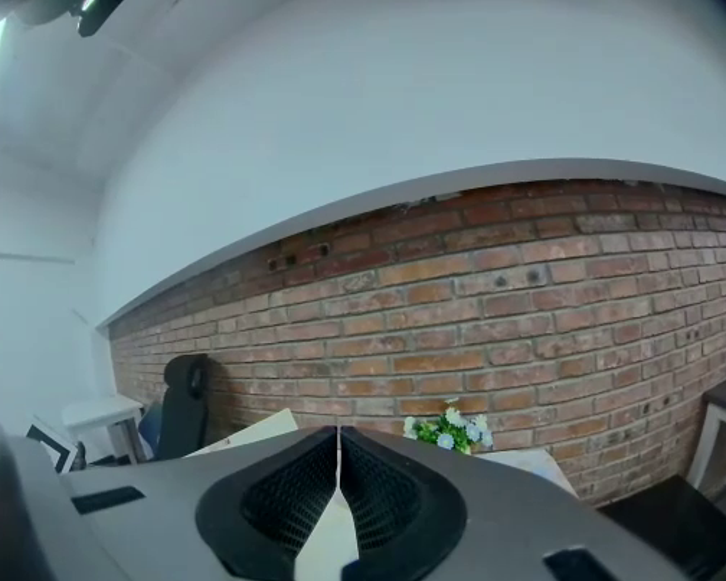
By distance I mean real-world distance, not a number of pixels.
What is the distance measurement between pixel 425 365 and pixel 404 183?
0.43 meters

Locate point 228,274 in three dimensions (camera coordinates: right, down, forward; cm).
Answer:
(-51.4, -7.2, 75.5)

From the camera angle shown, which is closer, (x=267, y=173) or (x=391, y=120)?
(x=391, y=120)

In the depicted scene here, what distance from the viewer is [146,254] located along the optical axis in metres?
0.76

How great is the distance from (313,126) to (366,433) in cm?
69.1

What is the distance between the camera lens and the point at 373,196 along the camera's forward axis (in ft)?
1.60

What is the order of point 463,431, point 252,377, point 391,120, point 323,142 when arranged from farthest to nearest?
point 252,377 → point 323,142 → point 391,120 → point 463,431

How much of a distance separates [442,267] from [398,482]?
1.740 feet

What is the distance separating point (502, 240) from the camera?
0.50 meters

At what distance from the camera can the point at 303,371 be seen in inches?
24.46

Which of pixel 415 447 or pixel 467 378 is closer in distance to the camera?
pixel 415 447

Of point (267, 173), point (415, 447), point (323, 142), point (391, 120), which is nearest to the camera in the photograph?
point (415, 447)

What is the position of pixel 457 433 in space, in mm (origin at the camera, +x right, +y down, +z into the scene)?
(207, 295, 388)

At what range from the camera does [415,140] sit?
442 millimetres

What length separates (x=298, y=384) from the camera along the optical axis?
0.62 meters

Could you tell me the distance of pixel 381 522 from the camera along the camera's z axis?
0.188ft

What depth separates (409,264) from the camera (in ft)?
1.85

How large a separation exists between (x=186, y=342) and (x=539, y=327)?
4.317ft

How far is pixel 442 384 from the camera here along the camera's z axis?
50.6cm

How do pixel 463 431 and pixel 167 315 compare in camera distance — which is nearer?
pixel 463 431

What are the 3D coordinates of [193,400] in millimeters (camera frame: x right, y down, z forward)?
(-572, 357, 555)

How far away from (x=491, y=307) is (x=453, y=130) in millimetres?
411

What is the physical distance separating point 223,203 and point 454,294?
2.362 ft
